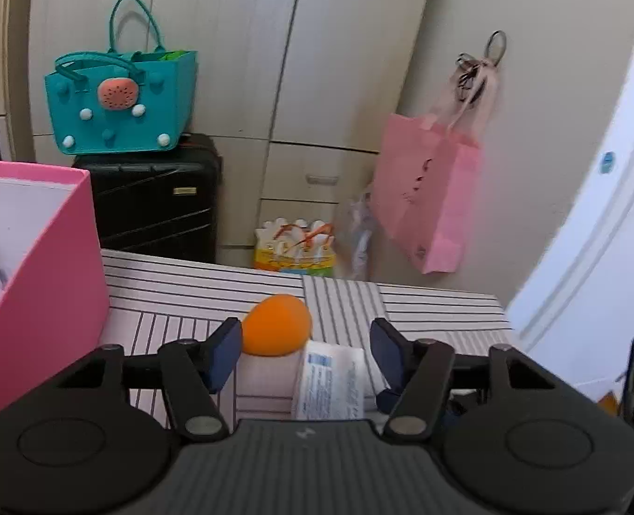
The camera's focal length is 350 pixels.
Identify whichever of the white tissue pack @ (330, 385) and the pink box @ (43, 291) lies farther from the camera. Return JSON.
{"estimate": "white tissue pack"}

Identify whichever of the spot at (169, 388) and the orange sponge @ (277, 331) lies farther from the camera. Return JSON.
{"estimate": "orange sponge @ (277, 331)"}

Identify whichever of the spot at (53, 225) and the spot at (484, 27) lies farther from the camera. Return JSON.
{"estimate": "spot at (484, 27)"}

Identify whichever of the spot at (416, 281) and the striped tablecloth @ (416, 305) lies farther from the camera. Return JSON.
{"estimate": "spot at (416, 281)"}

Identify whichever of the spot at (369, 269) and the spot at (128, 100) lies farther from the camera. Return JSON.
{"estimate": "spot at (369, 269)"}

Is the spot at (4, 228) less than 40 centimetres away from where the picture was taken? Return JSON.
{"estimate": true}

